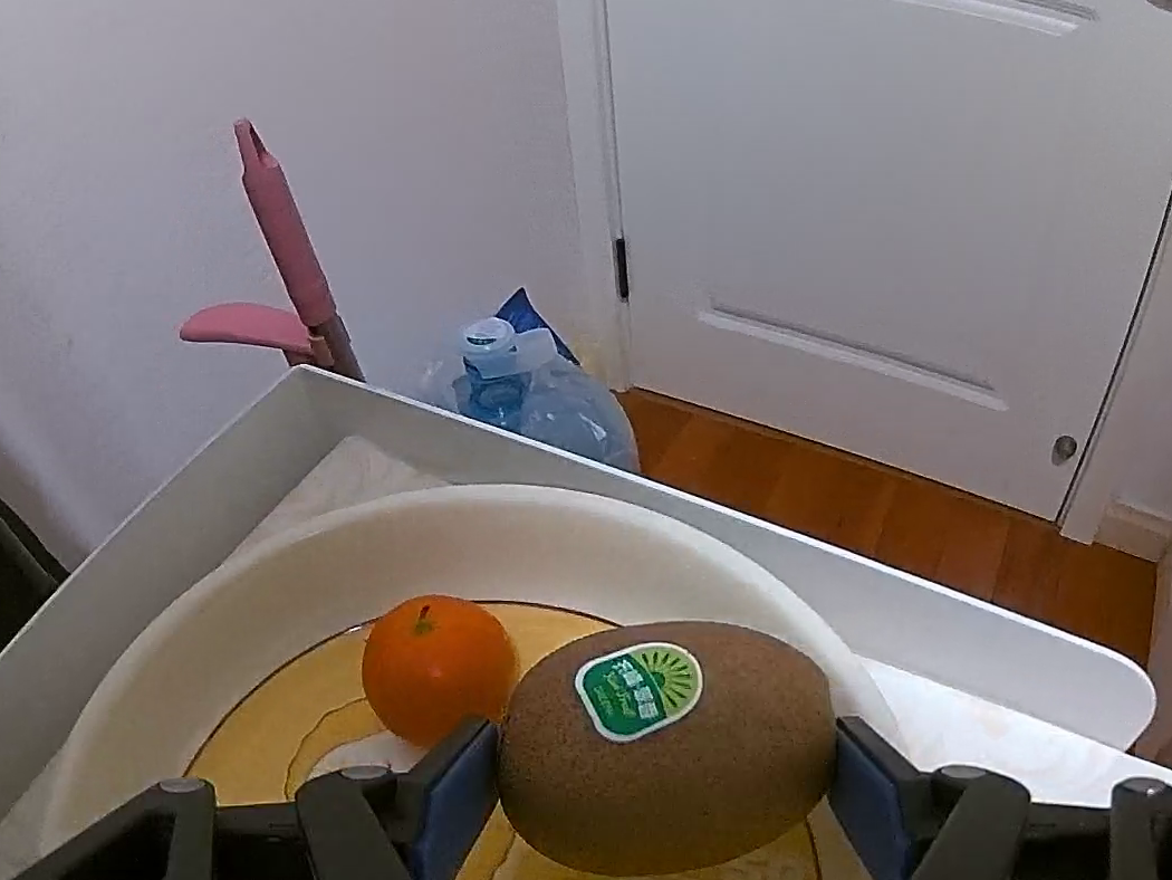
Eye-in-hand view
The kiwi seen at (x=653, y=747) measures 2 in across.
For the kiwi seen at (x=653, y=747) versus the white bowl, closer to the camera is the kiwi.
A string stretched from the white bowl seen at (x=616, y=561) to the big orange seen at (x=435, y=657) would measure 2 in.
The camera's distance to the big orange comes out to 7 in.
